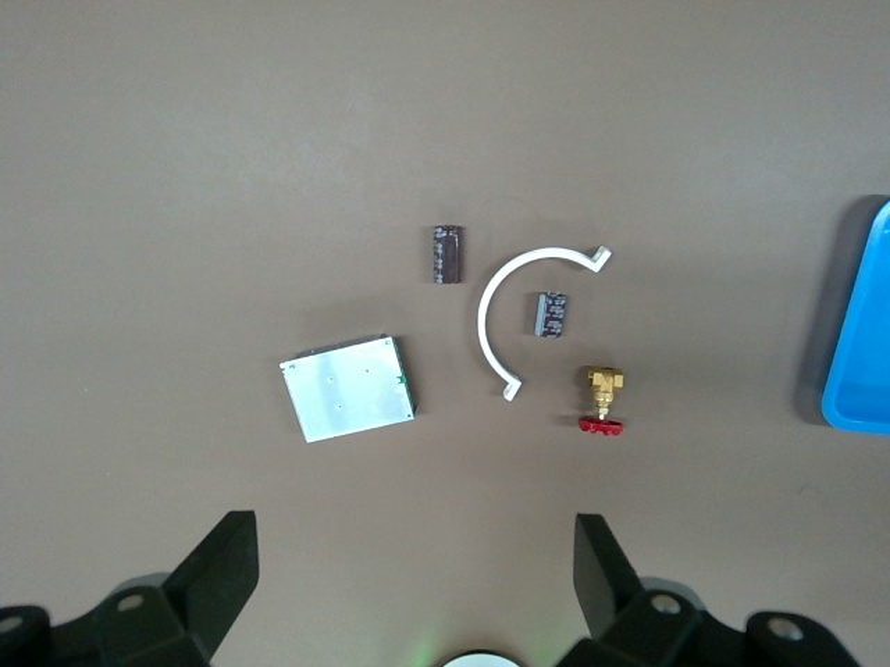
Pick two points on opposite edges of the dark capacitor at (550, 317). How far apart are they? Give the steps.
Actual span: about 4.7 cm
Edge pixels: (548, 336), (553, 293)
Apparent span = sqrt((553 - 548)^2 + (336 - 293)^2) = 43 px
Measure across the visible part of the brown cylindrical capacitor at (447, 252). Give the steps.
Actual span: about 6.0 cm
Edge pixels: (447, 225), (447, 282)
Apparent span = 282 - 225 = 57 px
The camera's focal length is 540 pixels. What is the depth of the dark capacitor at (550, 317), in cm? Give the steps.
Distance from the camera = focal length * actual span / apparent span = 540 * 4.7 / 43 = 59.0 cm
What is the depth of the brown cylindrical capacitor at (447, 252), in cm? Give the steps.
Distance from the camera = focal length * actual span / apparent span = 540 * 6.0 / 57 = 56.8 cm
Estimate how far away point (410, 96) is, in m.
0.565
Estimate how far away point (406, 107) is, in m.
0.568
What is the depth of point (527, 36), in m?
0.549
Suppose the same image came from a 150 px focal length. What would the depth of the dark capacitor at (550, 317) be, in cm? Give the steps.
Distance from the camera = focal length * actual span / apparent span = 150 * 4.7 / 43 = 16.4 cm
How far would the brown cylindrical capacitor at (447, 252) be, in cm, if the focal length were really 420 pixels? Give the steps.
Distance from the camera = focal length * actual span / apparent span = 420 * 6.0 / 57 = 44.2 cm
